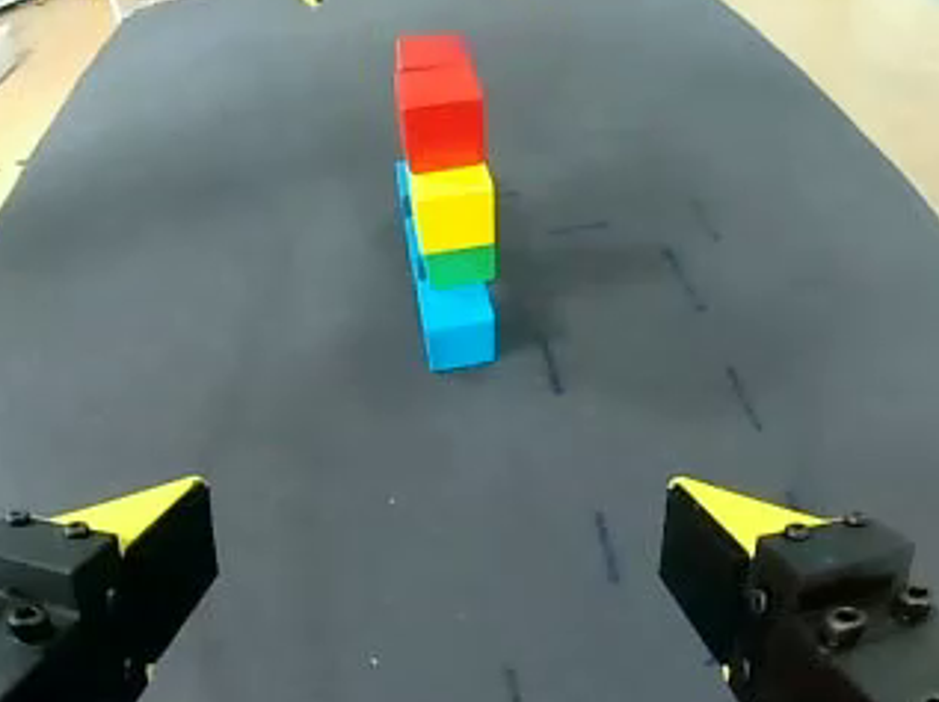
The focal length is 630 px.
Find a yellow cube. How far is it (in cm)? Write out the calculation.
Position in the image: (451, 199)
Edge pixels: (448, 171), (461, 250)
Size in pixels = √((461 - 448)² + (250 - 171)²) = 80 px
Real size ≈ 3.2 cm
Depth = focal length · real size / size in pixels = 630 · 3.2 / 80 = 25.2 cm
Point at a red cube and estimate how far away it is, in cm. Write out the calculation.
Position in the image: (436, 99)
Edge pixels: (398, 124), (480, 112)
Size in pixels = √((480 - 398)² + (124 - 112)²) = 83 px
Real size ≈ 3.0 cm
Depth = focal length · real size / size in pixels = 630 · 3.0 / 83 = 22.8 cm
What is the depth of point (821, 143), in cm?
39.2
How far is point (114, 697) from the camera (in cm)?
6.2
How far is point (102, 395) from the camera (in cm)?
27.9
